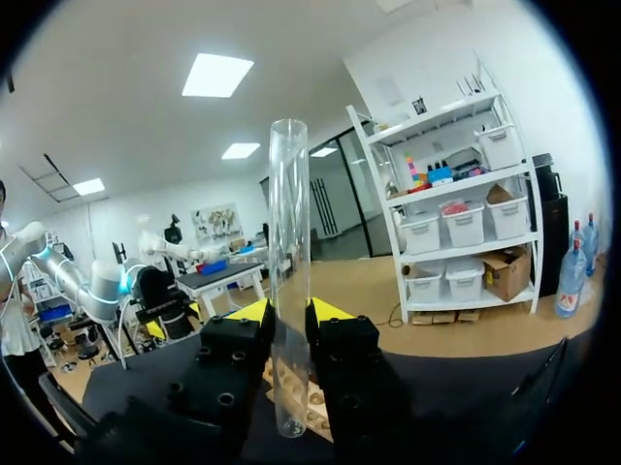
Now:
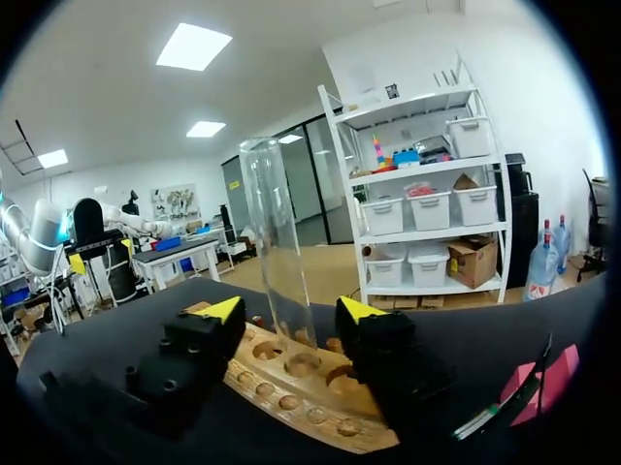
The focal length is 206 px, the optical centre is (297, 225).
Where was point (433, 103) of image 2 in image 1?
[459, 112]
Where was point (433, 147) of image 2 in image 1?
[464, 161]
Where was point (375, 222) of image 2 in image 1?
[414, 241]
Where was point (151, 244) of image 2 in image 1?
[197, 267]
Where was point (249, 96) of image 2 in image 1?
[279, 115]
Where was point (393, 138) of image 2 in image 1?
[425, 150]
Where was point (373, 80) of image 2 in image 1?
[398, 92]
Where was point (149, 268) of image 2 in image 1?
[197, 293]
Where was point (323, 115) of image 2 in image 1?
[354, 130]
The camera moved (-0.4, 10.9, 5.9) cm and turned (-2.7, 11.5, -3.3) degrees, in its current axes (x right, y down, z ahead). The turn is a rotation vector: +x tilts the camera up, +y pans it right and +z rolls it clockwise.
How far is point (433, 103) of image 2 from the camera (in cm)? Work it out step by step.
In image 1: (459, 112)
Lens distortion: too large to triangulate
Estimated depth ≈ 103.9 cm
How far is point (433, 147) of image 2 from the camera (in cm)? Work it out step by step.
In image 1: (464, 161)
Lens distortion: too large to triangulate
Estimated depth ≈ 109.5 cm
